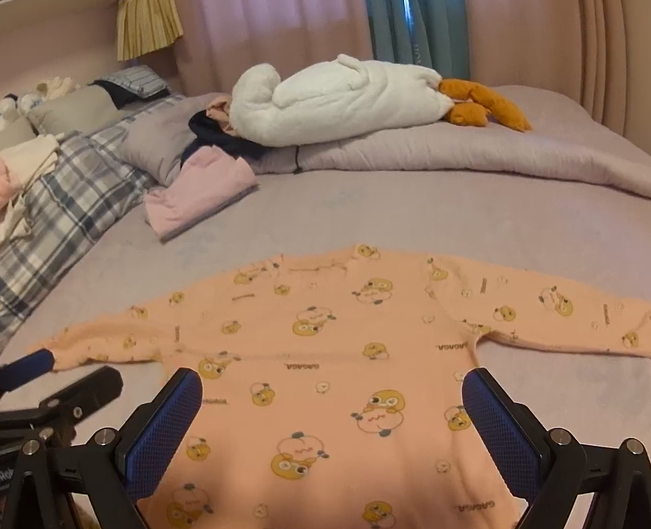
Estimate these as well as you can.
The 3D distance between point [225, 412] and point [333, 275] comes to 21.5 centimetres.
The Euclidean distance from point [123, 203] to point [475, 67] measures 141.5 centimetres.
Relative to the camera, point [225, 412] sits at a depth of 26.3 centimetres.
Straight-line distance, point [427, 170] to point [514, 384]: 49.9 centimetres.
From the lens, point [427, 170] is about 62.1 centimetres away.
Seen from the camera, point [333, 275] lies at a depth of 40.0 centimetres.
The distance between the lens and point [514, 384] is 23.4 centimetres.
